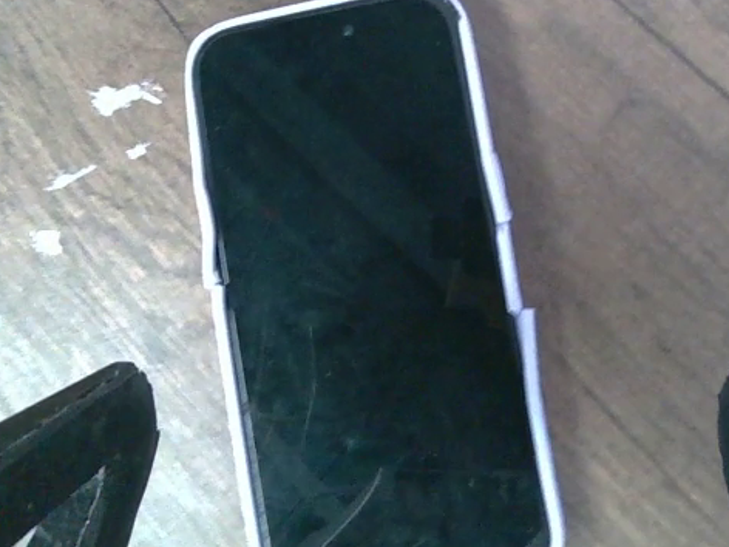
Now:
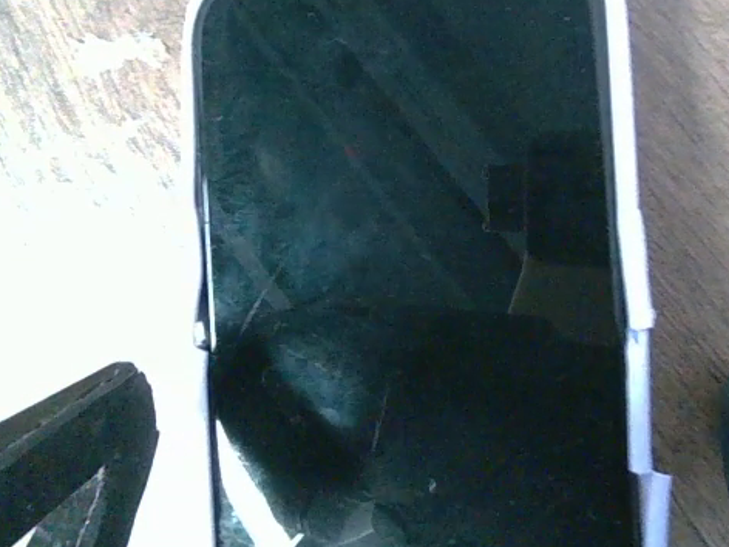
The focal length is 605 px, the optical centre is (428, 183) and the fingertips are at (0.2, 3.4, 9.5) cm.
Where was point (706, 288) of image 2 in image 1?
[545, 202]
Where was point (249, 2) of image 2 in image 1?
[230, 51]
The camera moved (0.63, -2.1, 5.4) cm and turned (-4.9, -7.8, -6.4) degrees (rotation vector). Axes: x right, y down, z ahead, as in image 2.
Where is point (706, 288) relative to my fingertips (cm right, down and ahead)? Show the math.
Same point in image 1: (545, 202)
Lens distortion: small
With the camera's turn undone = (545, 202) rotated by (4.9, 7.8, 6.4) degrees = (633, 168)
Disparity in y = 168 - 288 = -120 px
Pixels from centre = 168 - 183 = -15 px
Depth = (focal length · move down - pixels from centre · move ahead) / disparity = (605 · (-2.1) - (-15) · 5.4) / (-120) = (-1270.5 - (-81)) / (-120) = -1189.5 / (-120) = 9.9 cm
Right of the camera = (x - centre x) · depth / focal length = (706 - 428) · 9.9 / 605 = 4.5 cm
Down from the camera = (y - centre y) · depth / focal length = (288 - 183) · 9.9 / 605 = 1.7 cm
From the fingertips = (right, down, depth) - fingertips = (4.5, 1.7, 9.9) - (0.2, 3.4, 9.5) = (4.3, -1.7, 0.4) cm
Would the fingertips close on that exact spot? maybe
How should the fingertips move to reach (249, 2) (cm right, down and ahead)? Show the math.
Same point in image 1: (230, 51)
Lens distortion: small
With the camera's turn undone = (230, 51) rotated by (4.9, 7.8, 6.4) degrees = (333, -16)
Disparity in x = 333 - 249 = 84 px
Pixels from centre = 333 - 428 = -95 px
Depth = (focal length · move right - pixels from centre · move ahead) / disparity = (605 · 0.63 - (-95) · 5.4) / 84 = (381.15 - (-513)) / 84 = 894.15 / 84 = 10.6 cm
Right of the camera = (x - centre x) · depth / focal length = (249 - 428) · 10.6 / 605 = -3.1 cm
Down from the camera = (y - centre y) · depth / focal length = (2 - 183) · 10.6 / 605 = -3.2 cm
From the fingertips = (right, down, depth) - fingertips = (-3.1, -3.2, 10.6) - (0.2, 3.4, 9.5) = (-3.3, -6.6, 1.1) cm
Would the fingertips close on that exact spot? no
